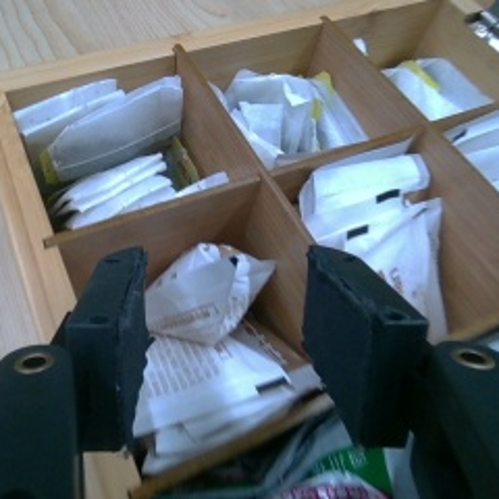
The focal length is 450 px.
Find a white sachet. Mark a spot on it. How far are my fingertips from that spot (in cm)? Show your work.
Where the fingertips would meet: at (223, 284), depth ≈ 11.2 cm
White sachet: at (206, 290), depth ≈ 13.8 cm
Ahead = object depth - fingertip depth = 13.8 - 11.2 = 2.6 cm
Right of the fingertips ≈ -0.3 cm
Down from the fingertips ≈ 0.4 cm
Straight-line distance = sqrt(ahead^2 + right^2 + down^2) = sqrt(2.6^2 + (-0.3)^2 + 0.4^2) = 2.6 cm
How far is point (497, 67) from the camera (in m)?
0.200
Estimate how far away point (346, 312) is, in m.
0.077
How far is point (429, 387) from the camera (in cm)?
6.6
